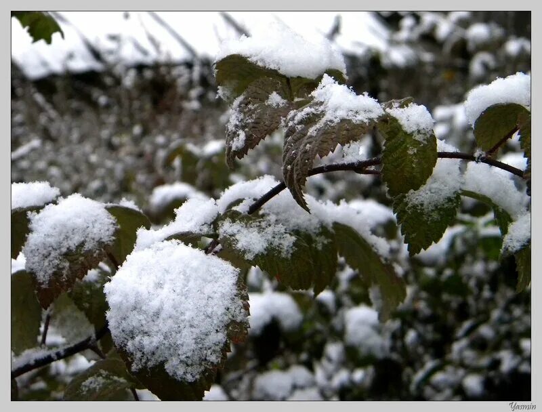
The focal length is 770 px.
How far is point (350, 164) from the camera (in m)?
0.278
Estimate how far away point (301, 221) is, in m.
0.301
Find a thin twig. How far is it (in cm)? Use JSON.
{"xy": [45, 328], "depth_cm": 34.1}
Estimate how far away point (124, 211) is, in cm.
31.9
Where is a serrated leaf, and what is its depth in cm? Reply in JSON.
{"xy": [282, 265], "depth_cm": 27.1}
